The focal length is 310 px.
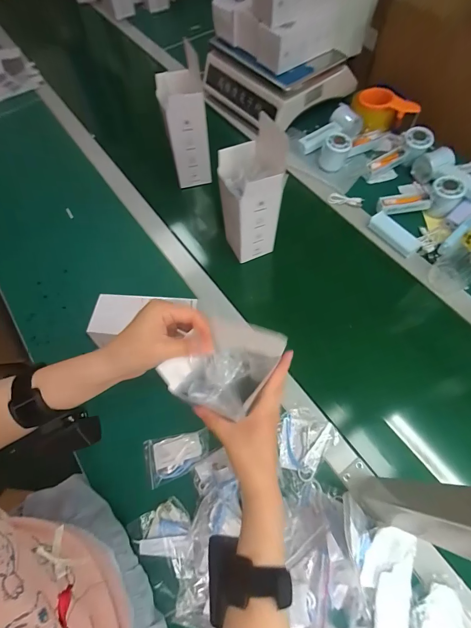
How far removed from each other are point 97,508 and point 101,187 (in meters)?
0.947

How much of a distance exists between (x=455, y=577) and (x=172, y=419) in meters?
0.416

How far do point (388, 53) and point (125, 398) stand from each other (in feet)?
4.179

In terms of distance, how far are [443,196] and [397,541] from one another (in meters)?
0.592

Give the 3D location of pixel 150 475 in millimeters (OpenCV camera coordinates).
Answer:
(-124, 236, 456)

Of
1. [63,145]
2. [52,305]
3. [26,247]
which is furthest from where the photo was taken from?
[26,247]

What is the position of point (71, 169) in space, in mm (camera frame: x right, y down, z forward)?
(-496, -438, 946)

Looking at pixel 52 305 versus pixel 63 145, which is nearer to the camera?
pixel 52 305

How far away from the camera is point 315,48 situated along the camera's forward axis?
2.308 ft

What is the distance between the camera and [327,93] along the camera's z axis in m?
0.750

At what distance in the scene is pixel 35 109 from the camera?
2.695ft

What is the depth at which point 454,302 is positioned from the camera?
55.4 cm

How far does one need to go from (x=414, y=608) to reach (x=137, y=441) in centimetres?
40.3

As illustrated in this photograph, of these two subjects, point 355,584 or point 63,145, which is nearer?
point 355,584

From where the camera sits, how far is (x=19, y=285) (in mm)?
1161

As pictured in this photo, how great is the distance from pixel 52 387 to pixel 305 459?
1.122 ft

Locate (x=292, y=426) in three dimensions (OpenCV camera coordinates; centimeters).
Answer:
(8.7, 17.1, 47.6)

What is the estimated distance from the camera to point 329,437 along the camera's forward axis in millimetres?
459

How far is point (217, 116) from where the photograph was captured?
0.797 m

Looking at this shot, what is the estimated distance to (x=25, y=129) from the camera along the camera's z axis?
835mm

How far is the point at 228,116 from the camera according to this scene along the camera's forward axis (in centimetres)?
78.8

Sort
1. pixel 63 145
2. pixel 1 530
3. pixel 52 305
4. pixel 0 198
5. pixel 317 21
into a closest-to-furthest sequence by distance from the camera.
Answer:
pixel 1 530 < pixel 52 305 < pixel 317 21 < pixel 63 145 < pixel 0 198

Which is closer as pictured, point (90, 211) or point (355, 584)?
point (355, 584)
